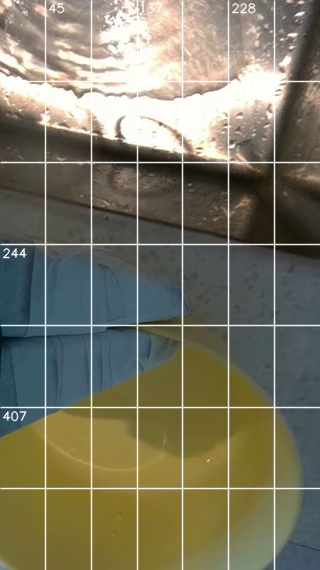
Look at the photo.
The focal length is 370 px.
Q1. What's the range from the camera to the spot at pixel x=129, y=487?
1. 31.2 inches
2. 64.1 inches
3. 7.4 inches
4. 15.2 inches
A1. 3. 7.4 inches

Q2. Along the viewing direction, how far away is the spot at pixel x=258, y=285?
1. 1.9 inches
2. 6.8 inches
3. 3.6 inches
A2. 2. 6.8 inches

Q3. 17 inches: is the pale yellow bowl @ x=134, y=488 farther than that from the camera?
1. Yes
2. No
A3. 2. No

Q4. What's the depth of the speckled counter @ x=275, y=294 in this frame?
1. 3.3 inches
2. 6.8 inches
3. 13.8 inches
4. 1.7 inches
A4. 2. 6.8 inches

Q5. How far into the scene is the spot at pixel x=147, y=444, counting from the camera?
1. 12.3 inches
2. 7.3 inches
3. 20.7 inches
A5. 2. 7.3 inches

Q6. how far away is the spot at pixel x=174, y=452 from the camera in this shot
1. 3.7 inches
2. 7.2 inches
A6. 2. 7.2 inches

